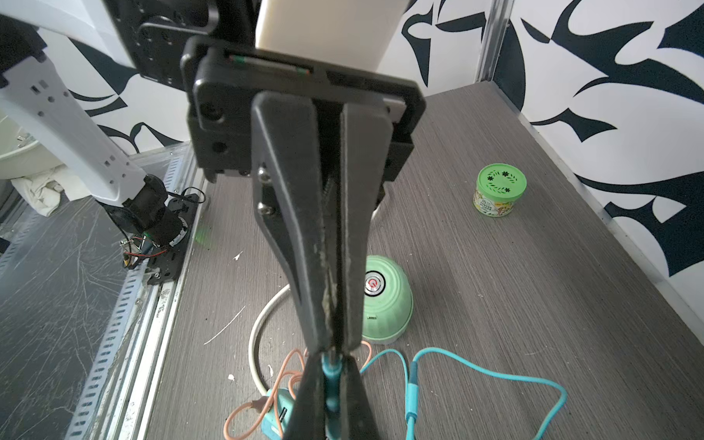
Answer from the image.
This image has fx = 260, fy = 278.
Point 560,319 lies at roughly 13.7 inches from the camera.
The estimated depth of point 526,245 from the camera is 16.1 inches.
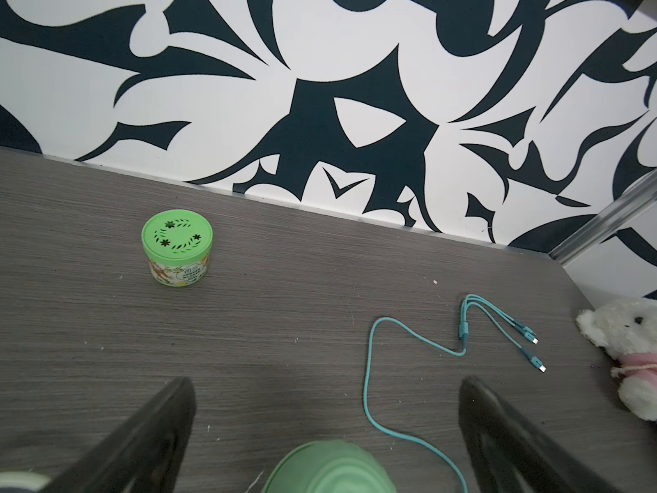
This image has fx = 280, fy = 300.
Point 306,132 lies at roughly 16.2 inches from the camera.
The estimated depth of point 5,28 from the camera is 11.0 inches.
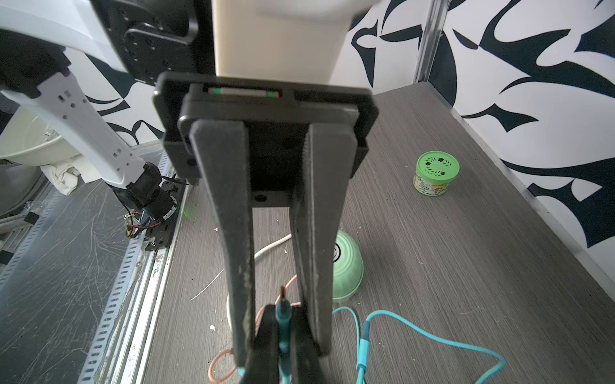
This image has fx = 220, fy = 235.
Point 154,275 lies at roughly 18.2 inches from the camera.
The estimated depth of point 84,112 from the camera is 13.1 inches.
